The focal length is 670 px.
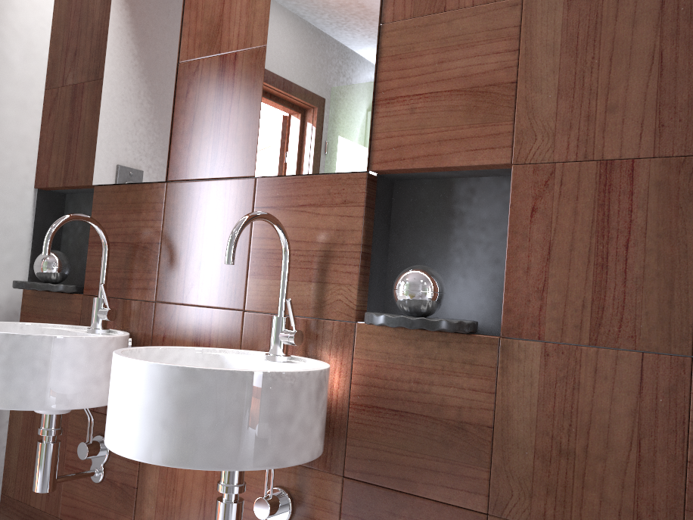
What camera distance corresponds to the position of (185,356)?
147 centimetres

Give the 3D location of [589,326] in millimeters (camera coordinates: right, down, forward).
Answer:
(411, 112, 1129)

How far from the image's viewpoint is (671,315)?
106 cm

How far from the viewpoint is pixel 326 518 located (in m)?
1.39

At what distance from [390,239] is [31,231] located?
4.14 feet

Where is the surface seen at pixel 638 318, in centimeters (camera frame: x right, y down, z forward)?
(47, 9, 109)

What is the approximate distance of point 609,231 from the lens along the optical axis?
1.13 m

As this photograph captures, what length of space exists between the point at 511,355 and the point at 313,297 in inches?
18.2

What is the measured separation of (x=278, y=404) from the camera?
1147 millimetres

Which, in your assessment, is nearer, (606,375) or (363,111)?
(606,375)

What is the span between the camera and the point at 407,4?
140 cm

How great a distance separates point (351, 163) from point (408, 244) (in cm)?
22

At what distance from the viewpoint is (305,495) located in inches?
56.2

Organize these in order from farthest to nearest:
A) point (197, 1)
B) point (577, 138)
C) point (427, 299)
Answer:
point (197, 1)
point (427, 299)
point (577, 138)

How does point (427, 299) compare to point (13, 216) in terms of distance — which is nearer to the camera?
point (427, 299)

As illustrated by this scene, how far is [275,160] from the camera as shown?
1.56m

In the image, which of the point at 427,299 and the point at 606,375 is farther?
the point at 427,299

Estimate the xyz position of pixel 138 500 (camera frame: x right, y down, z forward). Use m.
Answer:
(-0.53, 0.62, 1.72)

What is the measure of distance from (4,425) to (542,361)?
1.70m

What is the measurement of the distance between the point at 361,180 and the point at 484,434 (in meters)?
0.57

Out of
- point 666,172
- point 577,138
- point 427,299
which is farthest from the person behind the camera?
point 427,299

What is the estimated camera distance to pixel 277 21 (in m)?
1.60

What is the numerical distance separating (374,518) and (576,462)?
0.43 metres
